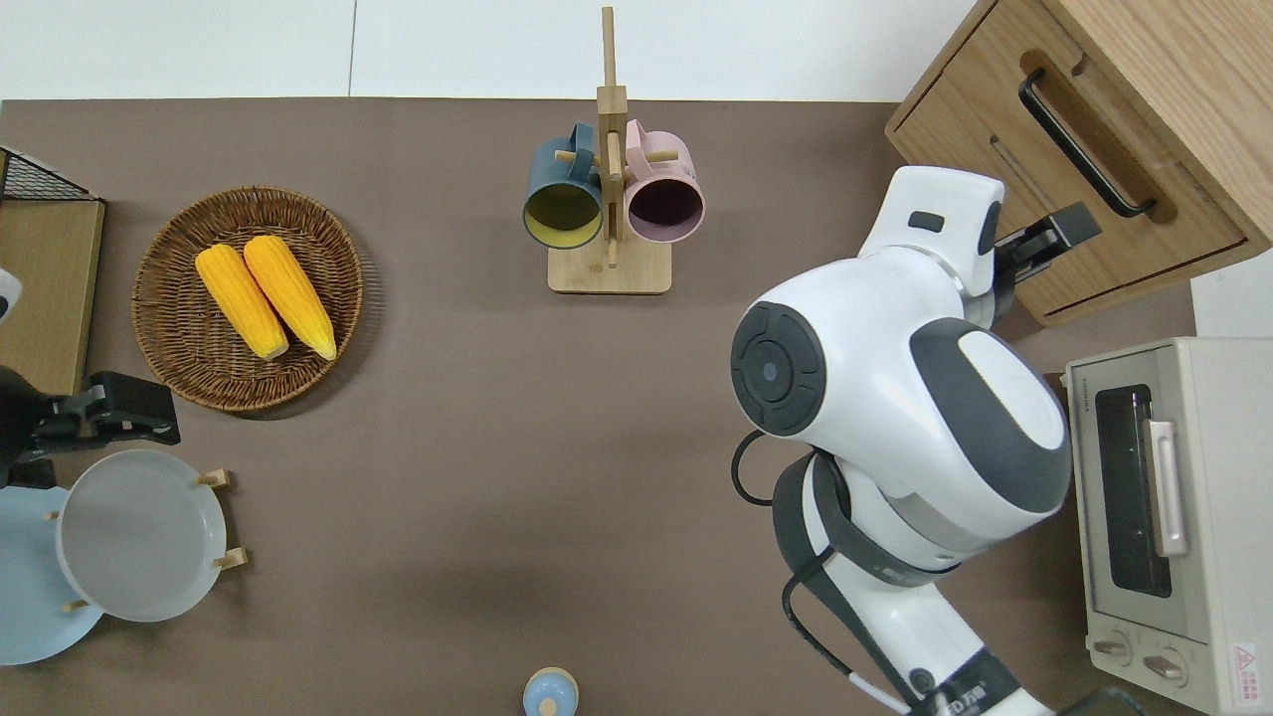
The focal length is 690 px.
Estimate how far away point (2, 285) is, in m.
0.358
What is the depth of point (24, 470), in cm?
48.9
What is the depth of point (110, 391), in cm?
43.2
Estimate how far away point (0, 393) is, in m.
0.386
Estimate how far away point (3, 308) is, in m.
0.362
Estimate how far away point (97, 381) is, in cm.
43.0
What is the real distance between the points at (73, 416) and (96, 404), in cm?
1.9
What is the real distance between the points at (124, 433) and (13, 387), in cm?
7.8
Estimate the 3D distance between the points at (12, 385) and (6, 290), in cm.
7.0
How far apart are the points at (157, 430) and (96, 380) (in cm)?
7.5
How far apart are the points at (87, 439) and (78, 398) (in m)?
0.035
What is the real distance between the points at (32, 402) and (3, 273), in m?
0.088
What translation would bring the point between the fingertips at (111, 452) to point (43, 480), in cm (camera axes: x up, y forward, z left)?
-1.8, -1.7, 3.7
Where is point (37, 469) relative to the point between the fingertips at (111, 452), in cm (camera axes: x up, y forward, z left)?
-1.0, -1.9, 4.0
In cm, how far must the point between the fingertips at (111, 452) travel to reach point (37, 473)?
4.5
